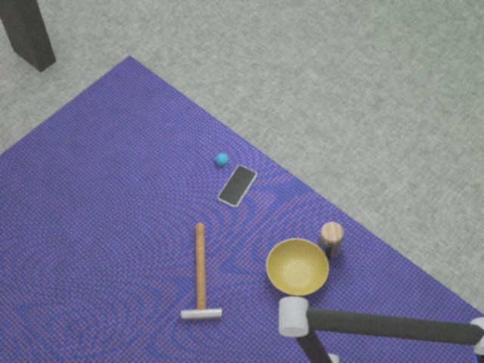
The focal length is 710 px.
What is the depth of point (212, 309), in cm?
193.8
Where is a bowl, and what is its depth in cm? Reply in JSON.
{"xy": [297, 267], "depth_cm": 202.8}
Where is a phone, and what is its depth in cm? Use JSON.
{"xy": [237, 186], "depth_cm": 216.6}
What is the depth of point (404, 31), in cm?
365.4
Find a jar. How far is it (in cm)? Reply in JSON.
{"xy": [330, 239], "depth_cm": 196.2}
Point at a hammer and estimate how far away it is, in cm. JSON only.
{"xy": [200, 283], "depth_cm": 197.8}
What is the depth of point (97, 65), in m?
3.522
